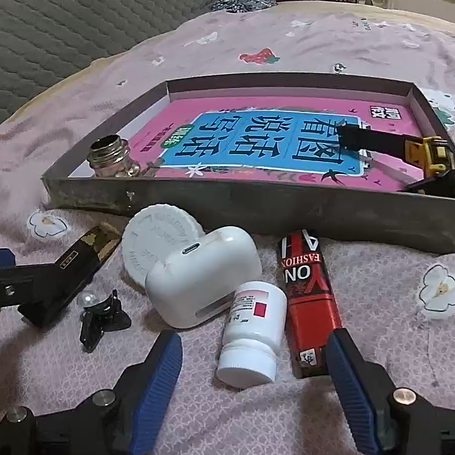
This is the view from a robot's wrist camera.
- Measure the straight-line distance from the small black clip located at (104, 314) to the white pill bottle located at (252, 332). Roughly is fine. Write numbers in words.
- three inches
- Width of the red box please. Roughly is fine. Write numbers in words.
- one inch
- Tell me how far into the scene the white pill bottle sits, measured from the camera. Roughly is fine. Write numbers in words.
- five inches
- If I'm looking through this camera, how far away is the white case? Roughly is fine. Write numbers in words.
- six inches
